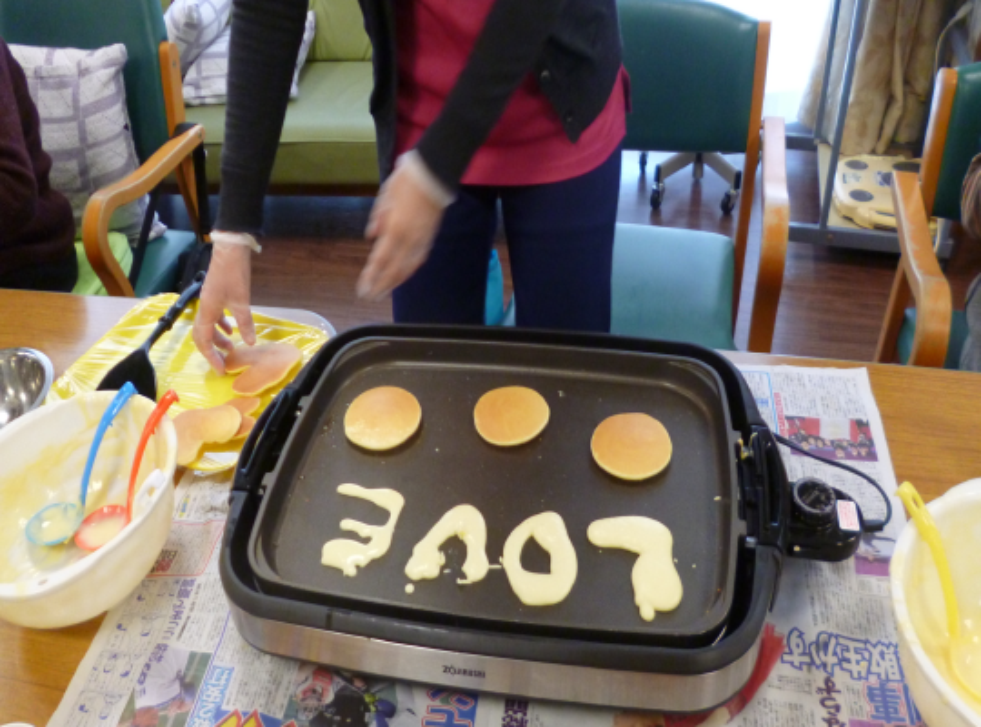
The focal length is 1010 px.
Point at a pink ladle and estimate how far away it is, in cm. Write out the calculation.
Position in the image: (120, 513)
Edges: (89, 551), (173, 391)
Size in the image = sqrt((173 - 89)^2 + (551 - 391)^2) = 181 px
Actual size: about 16.0 cm
Depth = focal length * actual size / size in the image = 1010 * 16.0 / 181 = 89.3 cm
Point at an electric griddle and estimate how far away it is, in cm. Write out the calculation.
Position in the image: (515, 489)
Edges: (231, 506), (852, 538)
Size in the image = sqrt((852 - 231)^2 + (538 - 506)^2) = 622 px
Actual size: about 52.3 cm
Depth = focal length * actual size / size in the image = 1010 * 52.3 / 622 = 84.9 cm
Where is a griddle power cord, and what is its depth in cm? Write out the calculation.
Position in the image: (849, 469)
Edges: (774, 433), (891, 518)
Size in the image = sqrt((891 - 774)^2 + (518 - 433)^2) = 145 px
Actual size: about 12.6 cm
Depth = focal length * actual size / size in the image = 1010 * 12.6 / 145 = 87.8 cm
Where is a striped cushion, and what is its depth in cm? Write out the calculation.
Position in the image: (217, 69)
Edges: (184, 86), (311, 42)
Size in the image = sqrt((311 - 184)^2 + (86 - 42)^2) = 134 px
Actual size: about 34.3 cm
Depth = focal length * actual size / size in the image = 1010 * 34.3 / 134 = 258.5 cm
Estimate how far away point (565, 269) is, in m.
1.080
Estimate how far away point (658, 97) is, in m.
1.555
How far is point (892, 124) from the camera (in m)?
2.462
